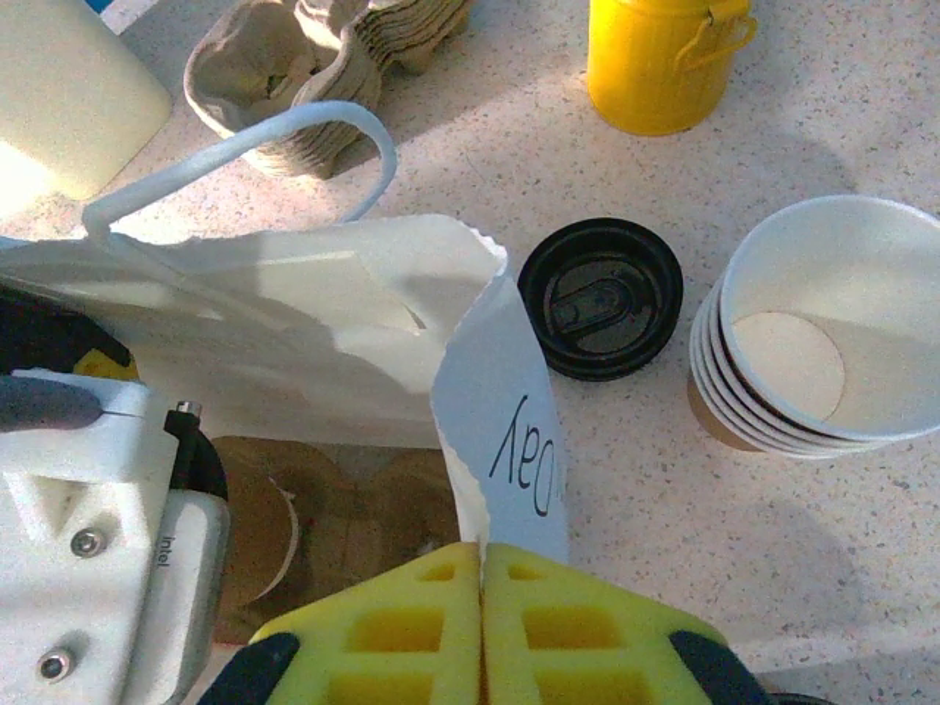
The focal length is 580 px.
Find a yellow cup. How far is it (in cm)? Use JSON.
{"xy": [661, 55], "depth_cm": 31.3}
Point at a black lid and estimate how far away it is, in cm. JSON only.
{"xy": [602, 282], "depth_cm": 33.3}
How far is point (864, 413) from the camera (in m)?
0.241
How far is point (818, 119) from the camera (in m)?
0.363
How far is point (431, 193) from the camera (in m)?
0.401
